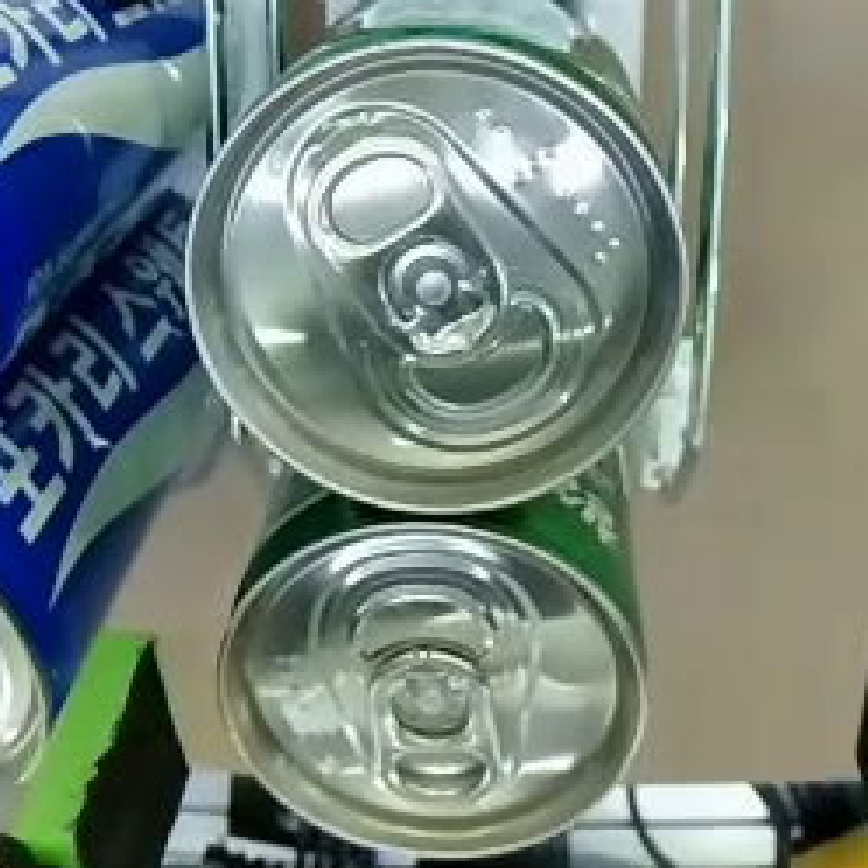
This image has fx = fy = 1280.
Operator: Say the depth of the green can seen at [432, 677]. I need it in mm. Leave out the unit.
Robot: 142
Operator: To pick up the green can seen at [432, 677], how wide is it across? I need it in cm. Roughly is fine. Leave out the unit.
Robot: 5
